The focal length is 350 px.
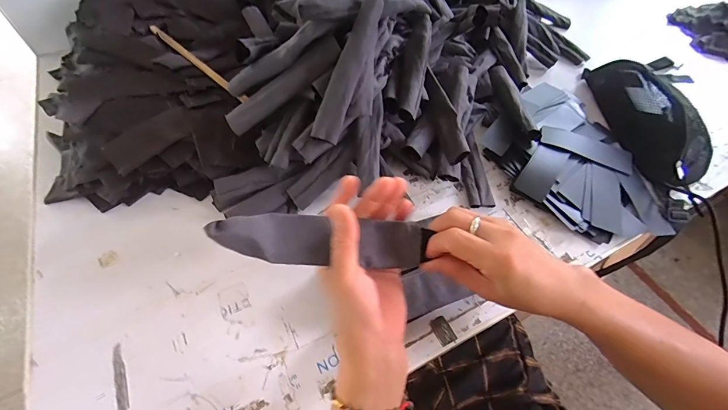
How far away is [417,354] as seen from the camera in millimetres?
403

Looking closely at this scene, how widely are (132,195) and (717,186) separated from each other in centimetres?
91.6

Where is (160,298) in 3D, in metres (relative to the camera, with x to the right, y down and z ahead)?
(-0.253, 0.117, 0.440)

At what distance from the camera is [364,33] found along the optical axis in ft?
1.42

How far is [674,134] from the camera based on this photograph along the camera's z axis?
55.9cm

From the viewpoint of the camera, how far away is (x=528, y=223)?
0.51 metres

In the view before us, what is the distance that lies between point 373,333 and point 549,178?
407 millimetres

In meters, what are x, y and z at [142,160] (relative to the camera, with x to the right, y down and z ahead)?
(-0.319, -0.065, 0.507)

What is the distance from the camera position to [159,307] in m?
0.43

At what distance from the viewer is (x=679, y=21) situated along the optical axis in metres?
0.86

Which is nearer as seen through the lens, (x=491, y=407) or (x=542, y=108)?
(x=491, y=407)

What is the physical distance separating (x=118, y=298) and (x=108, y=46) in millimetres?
423

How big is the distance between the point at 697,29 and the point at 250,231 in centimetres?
112.3

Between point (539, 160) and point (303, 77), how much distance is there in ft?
1.24

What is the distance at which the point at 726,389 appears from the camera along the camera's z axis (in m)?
0.29

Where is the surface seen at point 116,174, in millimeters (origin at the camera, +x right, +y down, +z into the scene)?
(-350, -44, 500)

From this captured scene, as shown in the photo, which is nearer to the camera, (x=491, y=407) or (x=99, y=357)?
(x=99, y=357)

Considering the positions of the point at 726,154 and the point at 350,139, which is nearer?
the point at 350,139

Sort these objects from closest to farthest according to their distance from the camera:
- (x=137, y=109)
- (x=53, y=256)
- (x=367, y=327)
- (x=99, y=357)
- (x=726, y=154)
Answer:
(x=367, y=327) < (x=99, y=357) < (x=53, y=256) < (x=137, y=109) < (x=726, y=154)

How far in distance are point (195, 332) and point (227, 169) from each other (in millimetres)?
230

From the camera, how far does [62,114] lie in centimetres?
52.5

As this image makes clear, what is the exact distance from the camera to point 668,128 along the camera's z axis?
0.56 m

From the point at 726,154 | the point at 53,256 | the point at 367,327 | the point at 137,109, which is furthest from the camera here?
the point at 726,154
